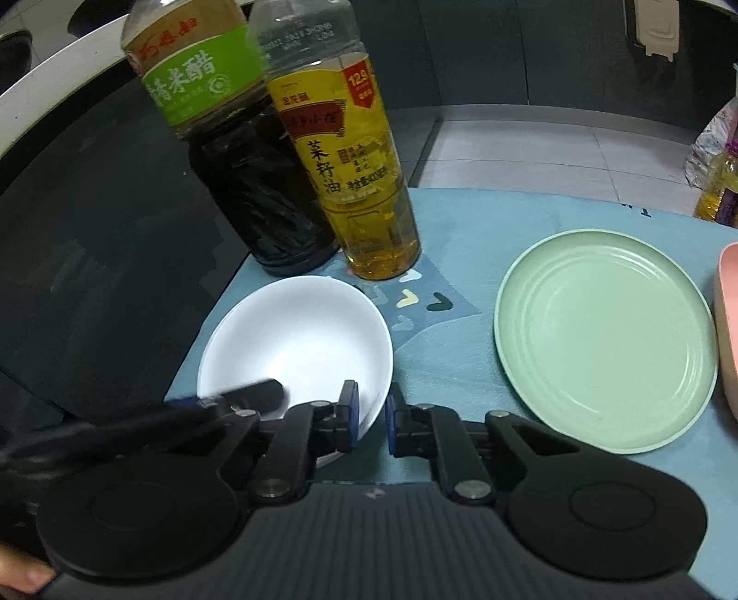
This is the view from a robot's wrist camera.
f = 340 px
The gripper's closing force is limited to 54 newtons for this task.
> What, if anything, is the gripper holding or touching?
The gripper's jaws are placed on either side of the rim of the white bowl, although firm contact cannot be confirmed.
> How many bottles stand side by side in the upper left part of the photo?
There are two bottles.
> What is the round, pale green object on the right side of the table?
It is a plate.
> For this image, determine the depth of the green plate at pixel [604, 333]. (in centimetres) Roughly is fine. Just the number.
16
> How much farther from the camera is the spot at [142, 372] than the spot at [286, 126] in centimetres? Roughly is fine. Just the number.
16
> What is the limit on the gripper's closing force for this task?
54 newtons.
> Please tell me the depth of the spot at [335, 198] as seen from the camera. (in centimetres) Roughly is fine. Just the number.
19
